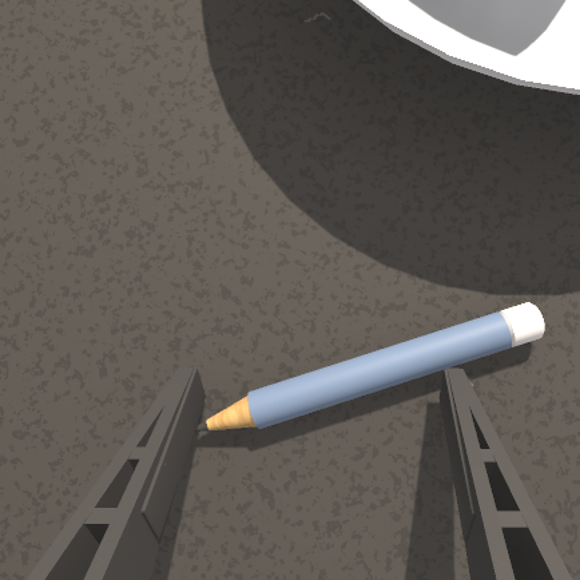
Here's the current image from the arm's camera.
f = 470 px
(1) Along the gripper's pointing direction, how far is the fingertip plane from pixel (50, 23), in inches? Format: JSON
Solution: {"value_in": 3.3}
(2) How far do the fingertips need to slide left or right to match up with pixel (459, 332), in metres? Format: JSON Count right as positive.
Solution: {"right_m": 0.038}
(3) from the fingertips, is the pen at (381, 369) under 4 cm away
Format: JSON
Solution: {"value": true}
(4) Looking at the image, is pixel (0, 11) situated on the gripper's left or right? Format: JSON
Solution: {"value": "left"}
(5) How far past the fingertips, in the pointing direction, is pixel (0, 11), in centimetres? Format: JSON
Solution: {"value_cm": 8.8}
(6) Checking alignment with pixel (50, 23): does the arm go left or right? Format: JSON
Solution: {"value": "left"}
